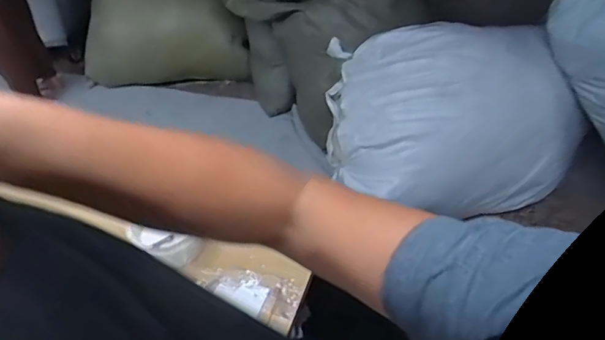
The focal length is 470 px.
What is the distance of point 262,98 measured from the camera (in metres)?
2.497

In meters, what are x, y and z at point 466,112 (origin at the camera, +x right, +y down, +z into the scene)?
(0.473, -0.165, 1.365)

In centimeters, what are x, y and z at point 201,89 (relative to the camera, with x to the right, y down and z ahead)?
(-56.3, -45.0, 264.6)

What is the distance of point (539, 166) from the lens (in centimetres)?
145.2

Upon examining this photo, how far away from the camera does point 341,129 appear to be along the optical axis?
1.468m

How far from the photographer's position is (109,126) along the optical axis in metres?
0.283

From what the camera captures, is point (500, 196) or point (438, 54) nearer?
point (438, 54)

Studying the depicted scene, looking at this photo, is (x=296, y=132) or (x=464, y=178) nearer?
(x=464, y=178)

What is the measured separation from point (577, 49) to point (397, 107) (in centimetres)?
46.7

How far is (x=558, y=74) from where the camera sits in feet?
4.512

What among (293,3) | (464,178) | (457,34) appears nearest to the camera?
(457,34)

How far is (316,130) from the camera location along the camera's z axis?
192.2 centimetres

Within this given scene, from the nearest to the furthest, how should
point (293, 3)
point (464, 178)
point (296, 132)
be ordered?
point (464, 178)
point (293, 3)
point (296, 132)

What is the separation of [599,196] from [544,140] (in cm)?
30.0

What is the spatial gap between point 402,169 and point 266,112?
1.097m

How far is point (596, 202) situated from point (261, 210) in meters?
1.535

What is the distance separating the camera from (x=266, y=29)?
7.141 ft

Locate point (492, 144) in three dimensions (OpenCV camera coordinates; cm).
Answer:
(57.0, -7.6, 141.8)

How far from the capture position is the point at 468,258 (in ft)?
0.903

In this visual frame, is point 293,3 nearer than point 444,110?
No

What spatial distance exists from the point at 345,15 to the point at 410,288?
1622mm

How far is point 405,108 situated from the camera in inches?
52.85

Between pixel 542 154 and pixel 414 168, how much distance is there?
0.406m
